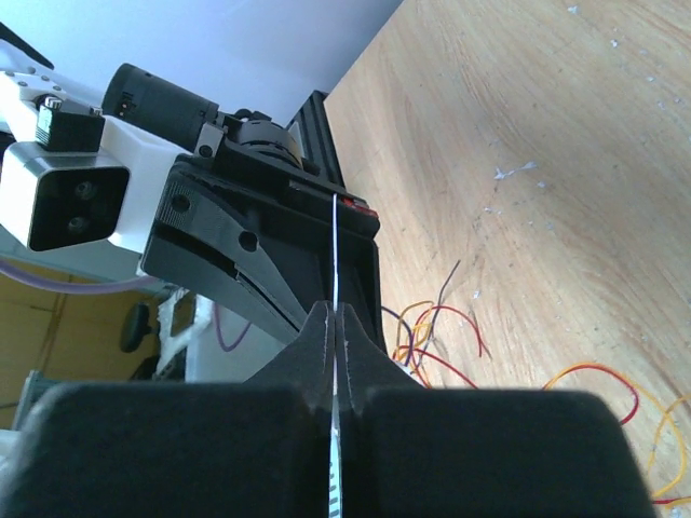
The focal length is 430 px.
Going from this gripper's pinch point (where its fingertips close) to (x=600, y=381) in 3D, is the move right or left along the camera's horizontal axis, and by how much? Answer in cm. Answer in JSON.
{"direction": "right", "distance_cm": 17.1}

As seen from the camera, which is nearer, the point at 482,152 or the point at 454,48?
the point at 482,152

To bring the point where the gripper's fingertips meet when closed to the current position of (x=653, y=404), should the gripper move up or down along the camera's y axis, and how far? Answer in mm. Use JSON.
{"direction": "down", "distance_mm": 67}

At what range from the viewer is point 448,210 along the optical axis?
427mm

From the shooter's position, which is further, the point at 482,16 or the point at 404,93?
the point at 404,93

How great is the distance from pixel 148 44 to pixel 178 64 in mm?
51

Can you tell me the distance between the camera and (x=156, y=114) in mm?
240

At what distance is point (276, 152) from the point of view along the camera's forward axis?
9.63 inches

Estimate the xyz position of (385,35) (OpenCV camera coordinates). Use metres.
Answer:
(0.058, -0.344, 0.639)

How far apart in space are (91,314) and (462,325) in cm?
401.4

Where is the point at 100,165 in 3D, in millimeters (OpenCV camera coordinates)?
(-104, -41, 177)

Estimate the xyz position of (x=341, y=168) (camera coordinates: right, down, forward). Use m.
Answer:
(-0.009, -0.135, 0.619)

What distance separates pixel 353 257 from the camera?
20.8cm

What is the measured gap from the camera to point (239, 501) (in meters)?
0.034

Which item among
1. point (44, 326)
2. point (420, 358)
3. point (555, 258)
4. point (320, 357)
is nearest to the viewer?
point (320, 357)

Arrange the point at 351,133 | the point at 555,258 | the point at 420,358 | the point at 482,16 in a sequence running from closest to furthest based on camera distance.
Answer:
the point at 555,258, the point at 420,358, the point at 482,16, the point at 351,133

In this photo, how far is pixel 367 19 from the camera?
0.702 meters

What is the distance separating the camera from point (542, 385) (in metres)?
0.303

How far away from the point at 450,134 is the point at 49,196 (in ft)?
1.275

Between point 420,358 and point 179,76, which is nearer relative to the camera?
point 420,358

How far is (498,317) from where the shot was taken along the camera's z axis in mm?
348

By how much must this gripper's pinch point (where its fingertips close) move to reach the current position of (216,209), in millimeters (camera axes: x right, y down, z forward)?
(-49, -39, 26)

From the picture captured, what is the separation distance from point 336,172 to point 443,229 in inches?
9.76

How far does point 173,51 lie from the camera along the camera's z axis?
0.678 meters

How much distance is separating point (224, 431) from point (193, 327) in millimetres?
882

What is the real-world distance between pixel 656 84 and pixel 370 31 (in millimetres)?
524

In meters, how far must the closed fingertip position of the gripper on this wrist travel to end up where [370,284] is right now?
0.051
